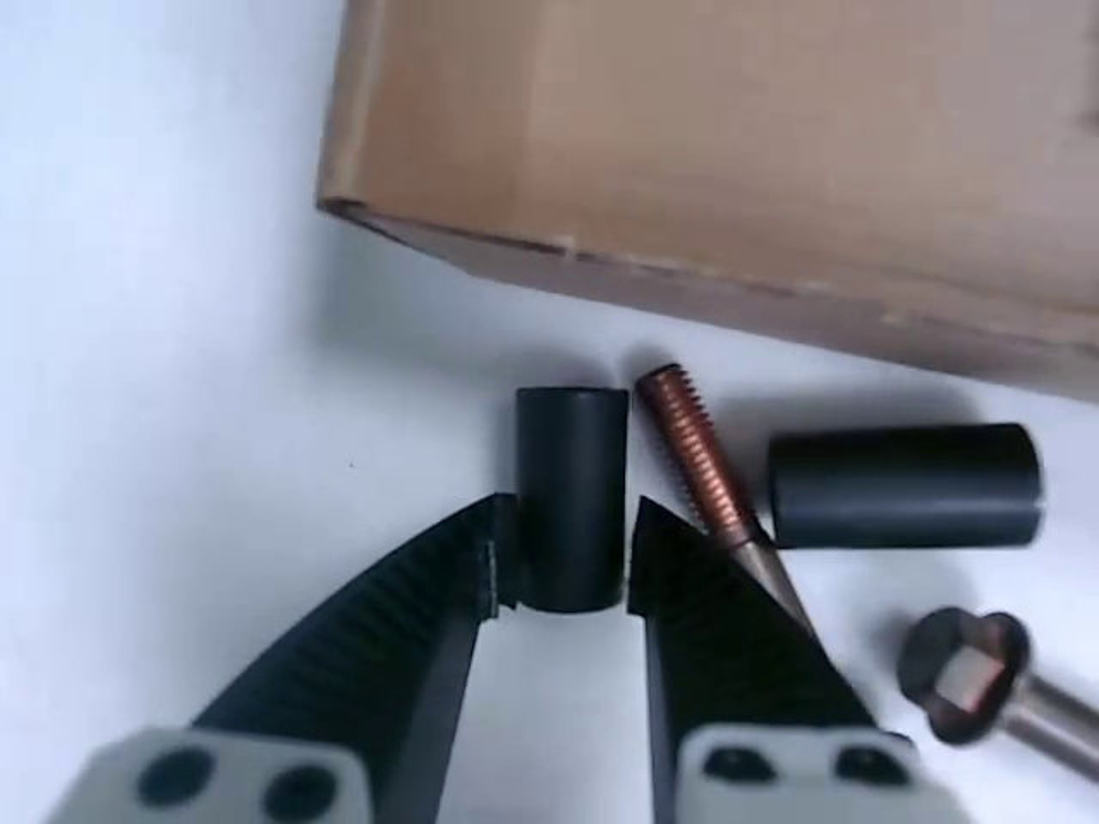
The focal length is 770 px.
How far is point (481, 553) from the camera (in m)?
0.122
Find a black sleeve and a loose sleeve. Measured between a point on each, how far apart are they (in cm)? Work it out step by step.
Black sleeve: at (570, 491), depth ≈ 13.1 cm
Loose sleeve: at (904, 488), depth ≈ 11.8 cm
Difference in the image plane ≈ 5.0 cm
Depth difference = 13.1 - 11.8 = 1.3 cm
Total distance = √(difference in the image plane² + depth difference²) = √(5.0² + 1.3²) = 5.2 cm
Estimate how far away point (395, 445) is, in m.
0.147
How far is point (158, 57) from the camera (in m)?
0.148
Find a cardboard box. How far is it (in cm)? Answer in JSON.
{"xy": [687, 172], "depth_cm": 13.8}
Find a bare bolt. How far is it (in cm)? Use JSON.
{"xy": [701, 472], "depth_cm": 13.2}
